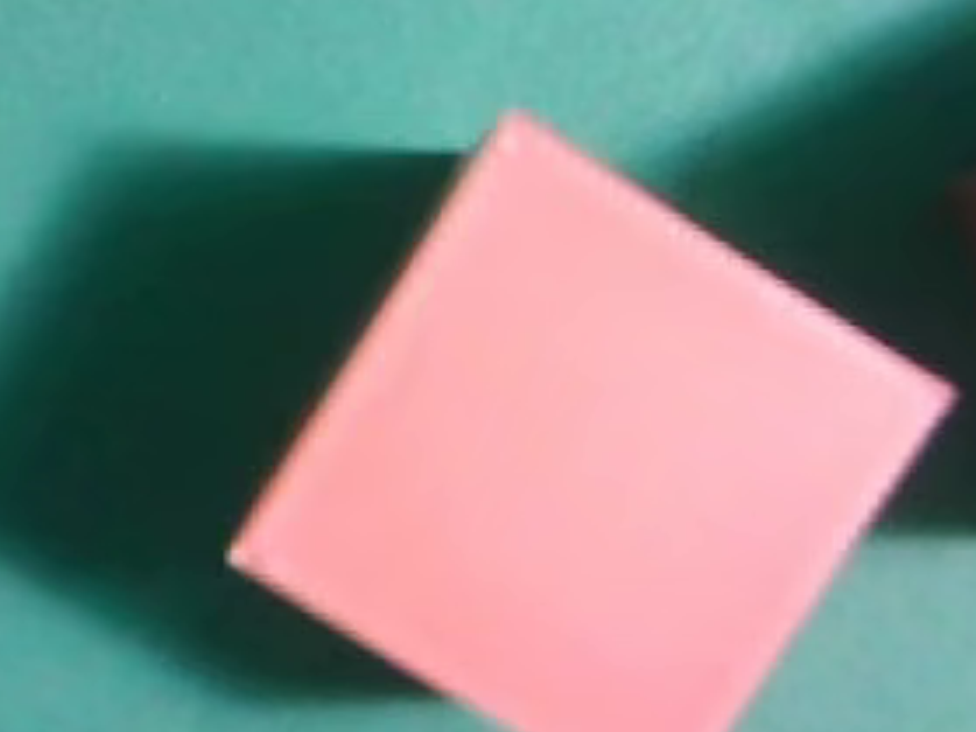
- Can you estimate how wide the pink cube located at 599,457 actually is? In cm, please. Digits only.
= 3.0
